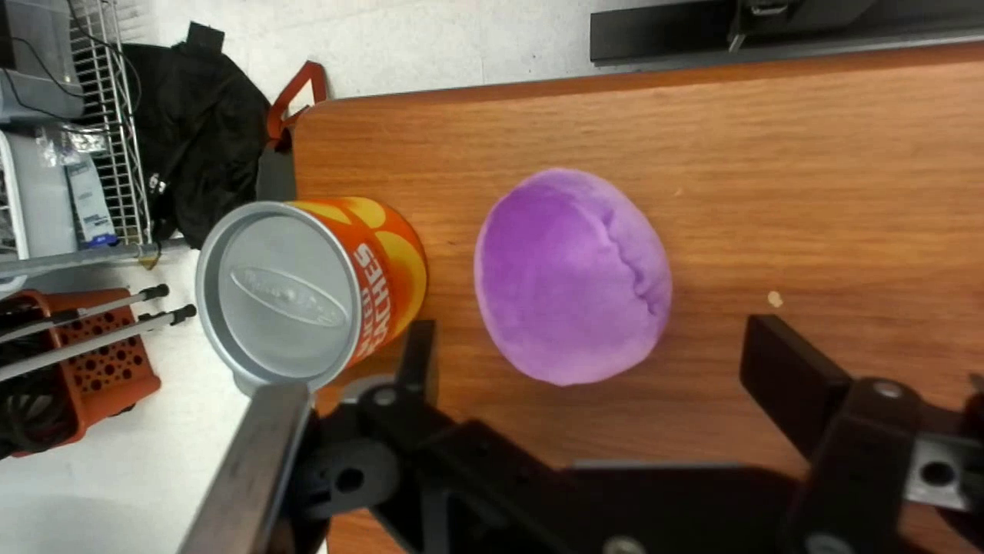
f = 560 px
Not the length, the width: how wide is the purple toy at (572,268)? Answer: 2.2 in.
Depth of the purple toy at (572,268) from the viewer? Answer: 6.2 in.
